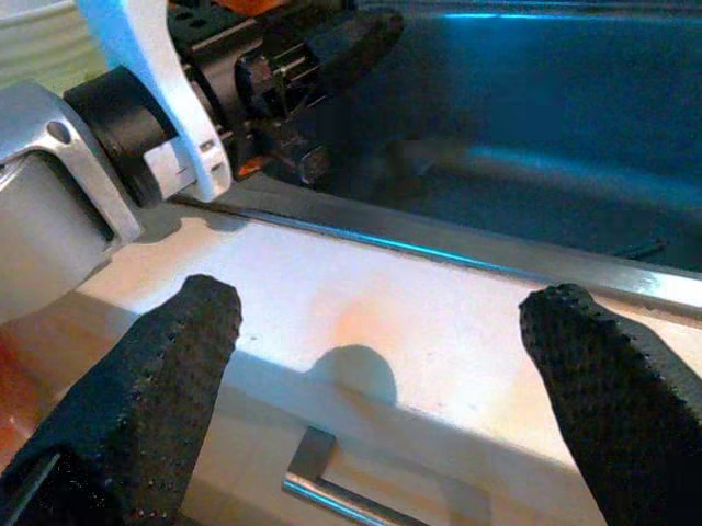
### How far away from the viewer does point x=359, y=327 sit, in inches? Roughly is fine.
It's 6in away.

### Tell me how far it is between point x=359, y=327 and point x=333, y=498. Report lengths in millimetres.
Best guess: 89mm.

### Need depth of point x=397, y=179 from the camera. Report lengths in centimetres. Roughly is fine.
52cm, roughly.

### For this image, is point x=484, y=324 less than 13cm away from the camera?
no

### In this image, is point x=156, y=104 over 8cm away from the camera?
yes

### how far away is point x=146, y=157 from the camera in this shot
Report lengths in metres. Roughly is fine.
I'd say 0.15m.

